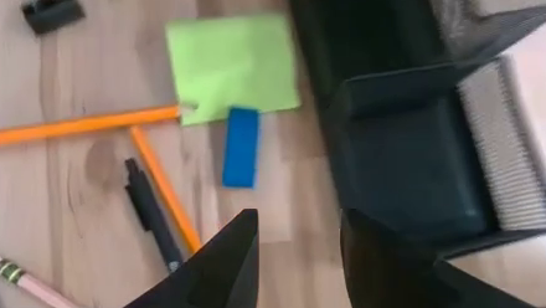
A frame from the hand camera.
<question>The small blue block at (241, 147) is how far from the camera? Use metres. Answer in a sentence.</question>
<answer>The small blue block at (241, 147) lies at roughly 0.245m from the camera.</answer>
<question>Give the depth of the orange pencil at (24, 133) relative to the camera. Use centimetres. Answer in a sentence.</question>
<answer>Measured from the camera, the orange pencil at (24, 133) is 22.2cm away.</answer>
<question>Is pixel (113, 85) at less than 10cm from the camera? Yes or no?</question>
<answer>No.</answer>
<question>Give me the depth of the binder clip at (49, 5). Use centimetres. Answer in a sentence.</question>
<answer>Measured from the camera, the binder clip at (49, 5) is 24.3cm away.</answer>
